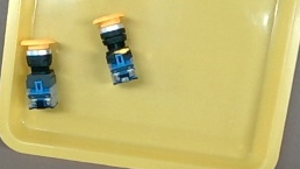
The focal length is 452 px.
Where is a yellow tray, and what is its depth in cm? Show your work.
Location: (207, 90)
Edges: (6, 32), (294, 74)
Size in pixels = √((294 − 6)² + (74 − 32)²) = 291 px
Real size ≈ 33.7 cm
Depth = focal length × real size / size in pixels = 452 × 33.7 / 291 = 52.3 cm
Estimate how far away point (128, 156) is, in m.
0.535
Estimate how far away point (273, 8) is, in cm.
53.6
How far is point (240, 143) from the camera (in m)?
0.555
